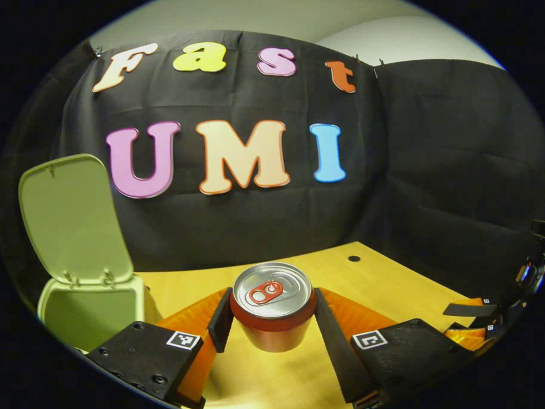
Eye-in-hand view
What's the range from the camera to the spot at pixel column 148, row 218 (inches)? 21.7 inches
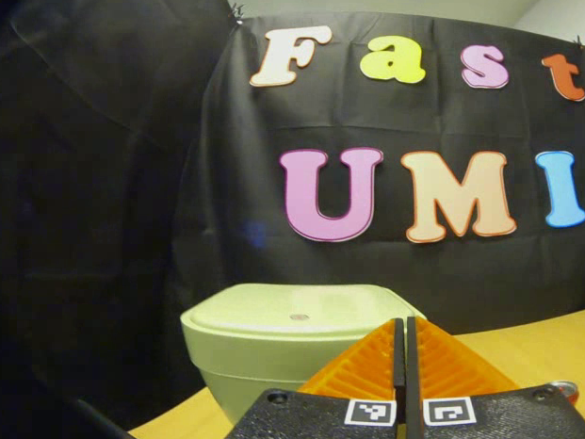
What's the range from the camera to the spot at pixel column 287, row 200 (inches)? 32.7 inches
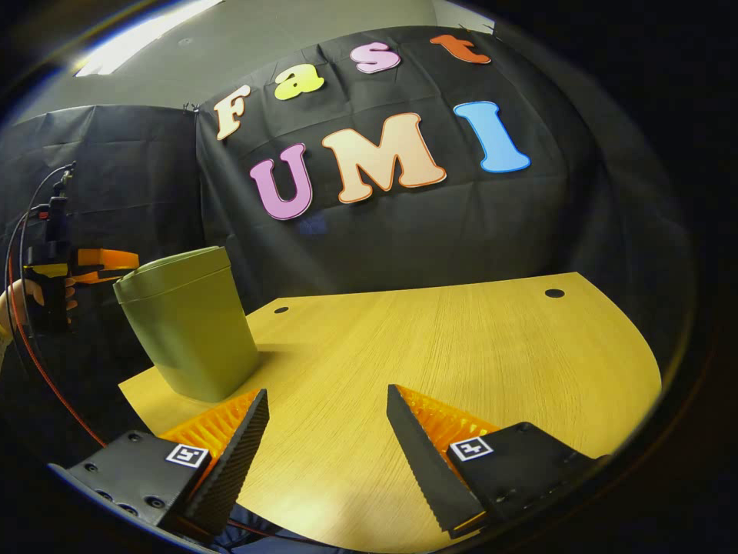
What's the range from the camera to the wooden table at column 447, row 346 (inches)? 15.4 inches
